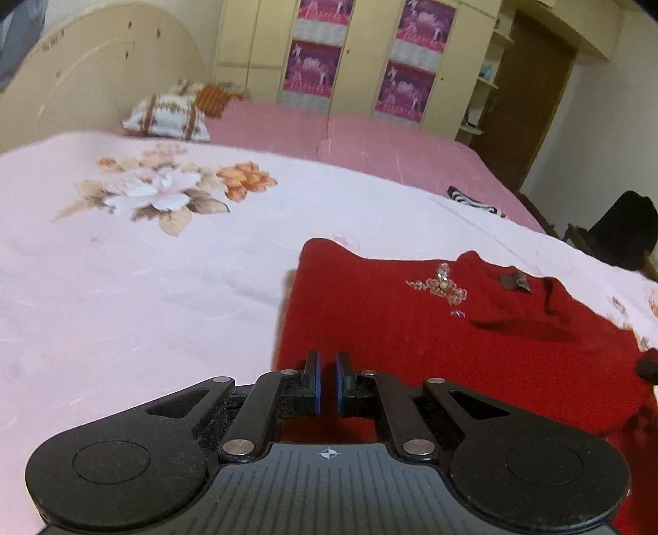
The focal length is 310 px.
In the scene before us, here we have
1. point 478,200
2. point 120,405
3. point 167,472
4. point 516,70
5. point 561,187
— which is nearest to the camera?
point 167,472

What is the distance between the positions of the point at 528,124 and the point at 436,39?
149.3 cm

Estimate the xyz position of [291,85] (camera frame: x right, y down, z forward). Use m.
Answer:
(-0.307, -1.576, 2.033)

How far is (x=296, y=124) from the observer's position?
1.473 m

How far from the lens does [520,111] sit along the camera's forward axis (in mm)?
2341

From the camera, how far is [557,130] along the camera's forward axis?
2.377 m

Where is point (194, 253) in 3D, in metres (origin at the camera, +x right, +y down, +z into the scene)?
(-0.110, -0.027, 0.231)

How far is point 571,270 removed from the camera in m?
0.367

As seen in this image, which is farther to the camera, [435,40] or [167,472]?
[435,40]

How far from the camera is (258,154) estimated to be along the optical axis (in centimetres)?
38.4

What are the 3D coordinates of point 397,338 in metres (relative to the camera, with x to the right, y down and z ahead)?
(0.041, 0.032, 0.188)

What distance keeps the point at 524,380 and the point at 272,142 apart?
4.283 feet

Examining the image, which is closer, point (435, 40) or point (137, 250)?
point (137, 250)

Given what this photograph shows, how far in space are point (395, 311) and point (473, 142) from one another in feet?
10.485

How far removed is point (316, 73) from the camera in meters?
1.960

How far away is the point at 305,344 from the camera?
171mm

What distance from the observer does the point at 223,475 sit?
0.051 metres

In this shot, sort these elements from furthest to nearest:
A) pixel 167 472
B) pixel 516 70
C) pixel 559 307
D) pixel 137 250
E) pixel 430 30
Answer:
pixel 516 70
pixel 430 30
pixel 559 307
pixel 137 250
pixel 167 472

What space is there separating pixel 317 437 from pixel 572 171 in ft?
11.357

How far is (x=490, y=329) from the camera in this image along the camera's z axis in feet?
0.766

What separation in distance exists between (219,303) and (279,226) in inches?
4.11

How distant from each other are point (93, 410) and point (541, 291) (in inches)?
16.25

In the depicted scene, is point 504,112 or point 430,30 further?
point 504,112
